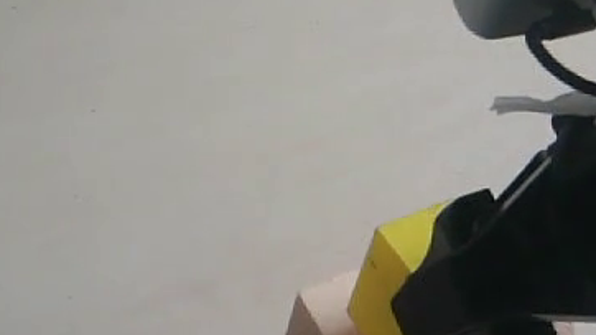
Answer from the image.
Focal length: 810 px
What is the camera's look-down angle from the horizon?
49°.
